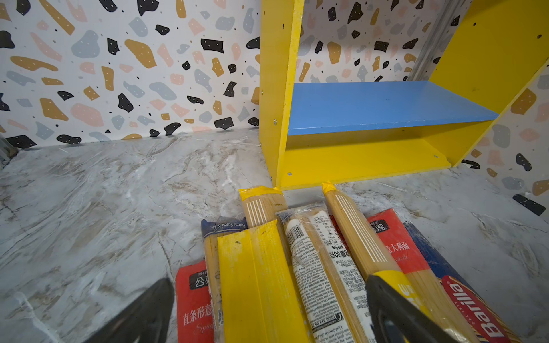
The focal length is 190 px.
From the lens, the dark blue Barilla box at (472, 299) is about 26.1 centimeters away.
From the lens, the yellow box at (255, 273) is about 22.9 centimeters away.
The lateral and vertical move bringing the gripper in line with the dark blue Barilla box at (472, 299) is 27.8 centimeters right and 16.3 centimeters down.
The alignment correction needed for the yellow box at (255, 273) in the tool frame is 1.7 centimeters left and 10.7 centimeters down.
